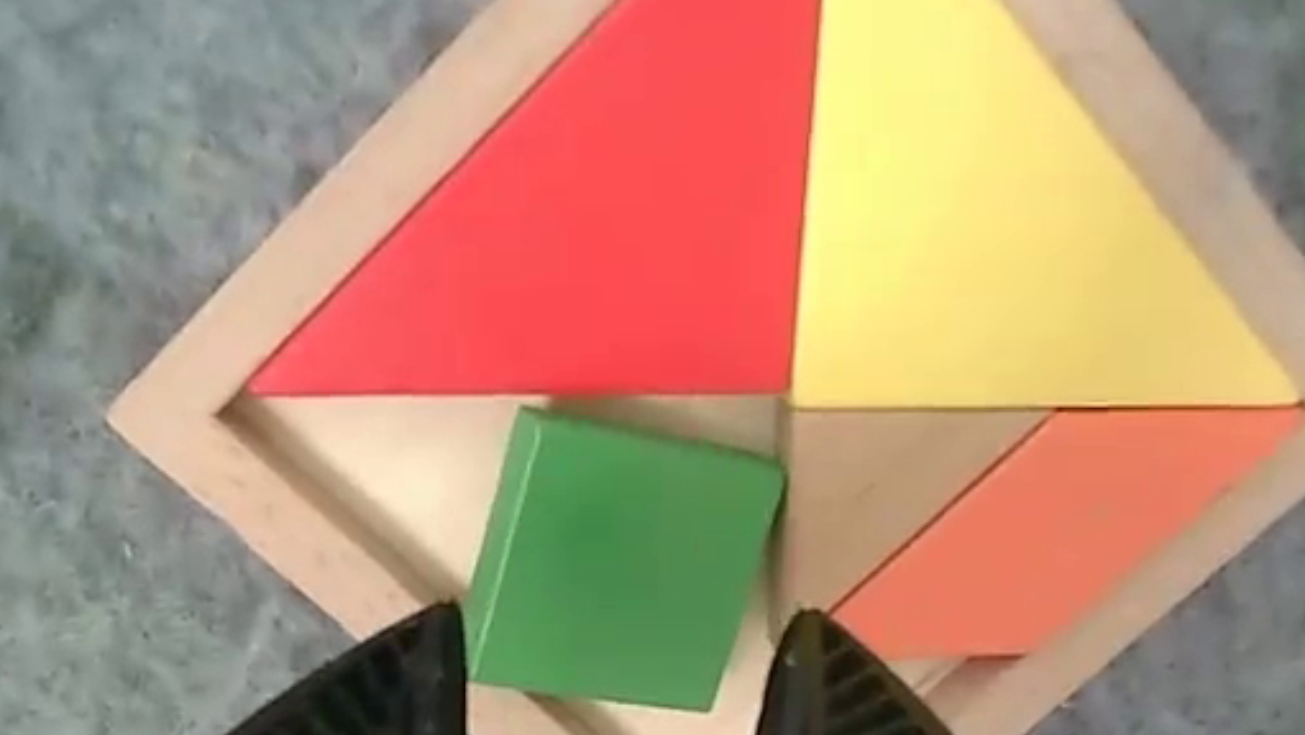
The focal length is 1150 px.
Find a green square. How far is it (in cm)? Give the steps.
Position in the image: (625, 562)
Edges: (591, 701), (647, 430)
Size in pixels = √((647 - 591)² + (701 - 430)²) = 277 px
Physical size ≈ 3.8 cm
Distance = focal length × physical size / size in pixels = 1150 × 3.8 / 277 = 15.8 cm
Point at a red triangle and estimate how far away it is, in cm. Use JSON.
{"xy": [587, 206], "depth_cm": 13.9}
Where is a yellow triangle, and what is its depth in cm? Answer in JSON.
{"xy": [996, 206], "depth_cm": 14.3}
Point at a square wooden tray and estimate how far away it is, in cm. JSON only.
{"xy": [195, 418], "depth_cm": 14.4}
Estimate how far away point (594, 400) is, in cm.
15.1
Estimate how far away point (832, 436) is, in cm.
15.0
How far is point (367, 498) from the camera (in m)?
0.16
